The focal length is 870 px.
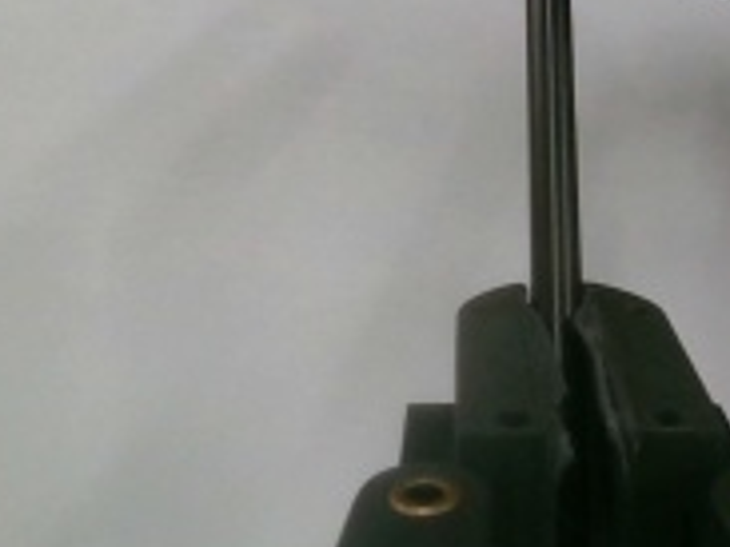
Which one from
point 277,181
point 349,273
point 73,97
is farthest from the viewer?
point 73,97

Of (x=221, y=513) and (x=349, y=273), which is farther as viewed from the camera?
(x=349, y=273)

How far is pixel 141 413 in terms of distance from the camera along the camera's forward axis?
0.22m

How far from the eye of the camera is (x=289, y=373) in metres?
0.24

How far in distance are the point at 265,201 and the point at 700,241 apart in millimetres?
155

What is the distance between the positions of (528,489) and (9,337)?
19.2cm

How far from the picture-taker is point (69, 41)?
0.35 meters

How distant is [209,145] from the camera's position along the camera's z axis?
12.27 inches

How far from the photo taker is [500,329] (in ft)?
0.32

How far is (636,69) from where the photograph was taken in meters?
0.40

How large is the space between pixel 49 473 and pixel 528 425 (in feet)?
0.52

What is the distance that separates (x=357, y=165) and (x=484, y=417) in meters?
0.24

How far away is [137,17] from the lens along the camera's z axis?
0.38m

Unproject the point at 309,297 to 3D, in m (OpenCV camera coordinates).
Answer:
(-0.015, 0.007, 0.259)

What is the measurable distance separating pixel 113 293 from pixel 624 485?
0.663ft

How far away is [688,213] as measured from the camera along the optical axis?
0.32 metres

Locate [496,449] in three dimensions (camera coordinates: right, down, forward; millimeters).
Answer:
(12, 16, 76)

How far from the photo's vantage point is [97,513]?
199 millimetres

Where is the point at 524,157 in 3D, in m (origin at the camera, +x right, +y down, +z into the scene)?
(0.062, -0.045, 0.331)

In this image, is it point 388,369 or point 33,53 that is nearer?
point 388,369

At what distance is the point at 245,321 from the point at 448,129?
0.13 meters

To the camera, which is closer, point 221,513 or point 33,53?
point 221,513

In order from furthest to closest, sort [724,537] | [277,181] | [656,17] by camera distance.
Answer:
[656,17] → [277,181] → [724,537]
